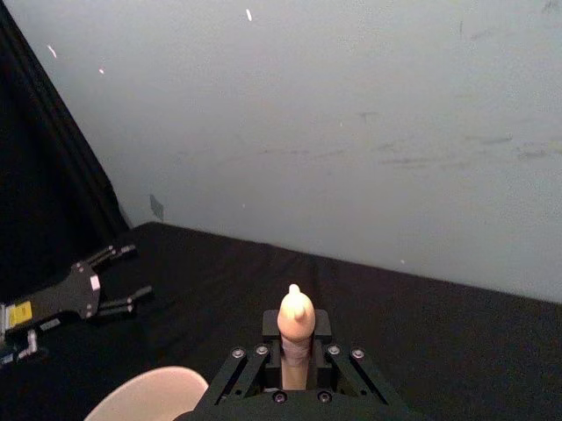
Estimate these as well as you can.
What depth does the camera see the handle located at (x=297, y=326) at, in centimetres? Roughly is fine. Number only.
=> 14
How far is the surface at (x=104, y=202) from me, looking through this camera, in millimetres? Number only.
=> 956
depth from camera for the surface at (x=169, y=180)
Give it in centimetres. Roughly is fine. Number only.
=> 75
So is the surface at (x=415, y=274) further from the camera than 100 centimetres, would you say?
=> No.
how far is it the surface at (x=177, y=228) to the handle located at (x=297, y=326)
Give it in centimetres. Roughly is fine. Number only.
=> 72
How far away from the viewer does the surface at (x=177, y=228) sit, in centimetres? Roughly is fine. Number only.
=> 81
